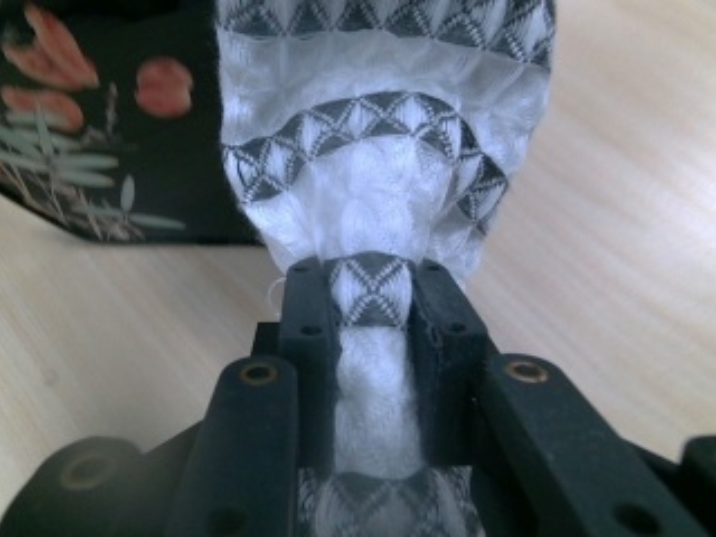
In the depth comparison of point column 388, row 435 and point column 654, row 124, the closer one is point column 388, row 435.
Out of point column 334, row 289 and point column 171, row 316, the one further from the camera is point column 171, row 316.
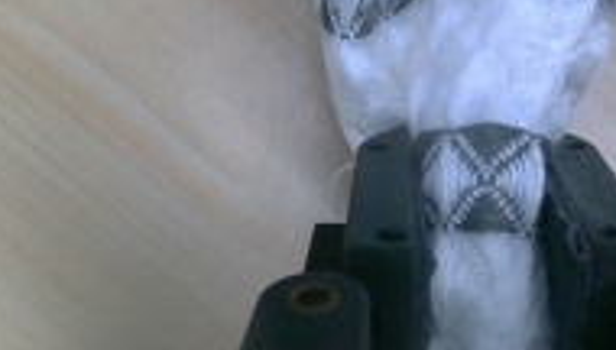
In the depth comparison of point column 588, row 332 and point column 14, row 296, the closer one is point column 588, row 332.
Out of point column 520, row 170 and point column 82, row 131, the one further from the camera is point column 82, row 131.
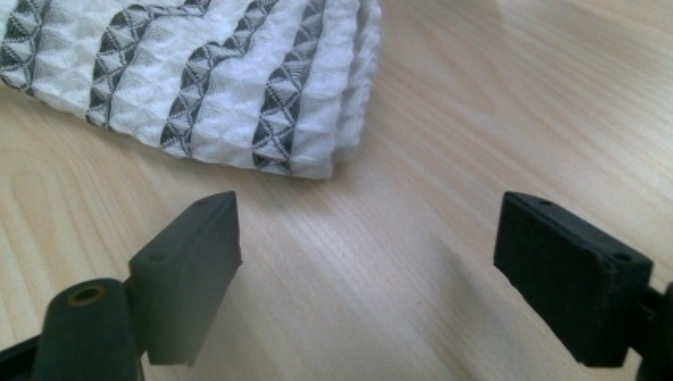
In the depth comparison of point column 565, row 29 and point column 30, row 316, the closer one is point column 30, row 316.
Out of point column 180, row 354 and point column 445, row 294, the one further from the camera is point column 445, row 294.
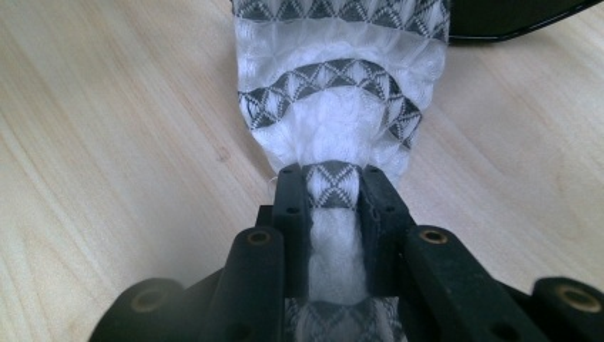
In the depth comparison of point column 284, row 56 and point column 406, row 195, the closer one is point column 284, row 56.
Out of point column 361, row 205 and point column 34, row 271, the one further from the camera is point column 34, row 271.
